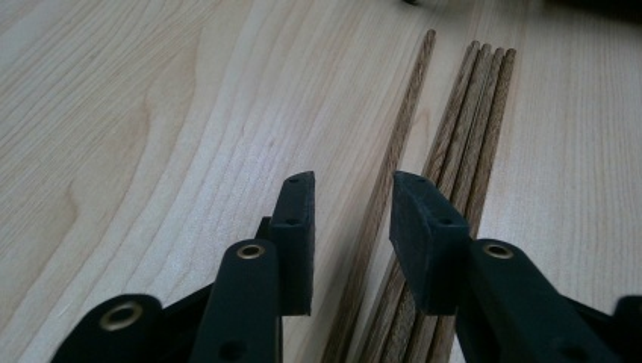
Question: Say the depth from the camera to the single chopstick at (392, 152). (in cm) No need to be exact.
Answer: 15

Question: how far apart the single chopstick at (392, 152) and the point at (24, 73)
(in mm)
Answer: 189

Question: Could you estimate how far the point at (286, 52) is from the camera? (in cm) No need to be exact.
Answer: 18

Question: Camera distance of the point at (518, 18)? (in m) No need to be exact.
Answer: 0.19

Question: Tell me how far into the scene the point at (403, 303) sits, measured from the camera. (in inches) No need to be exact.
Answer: 5

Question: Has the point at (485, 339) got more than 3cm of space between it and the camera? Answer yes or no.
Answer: yes

